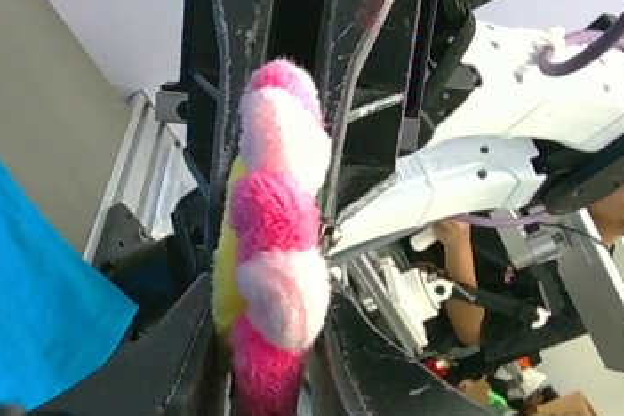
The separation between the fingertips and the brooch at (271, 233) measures 58 millimeters.
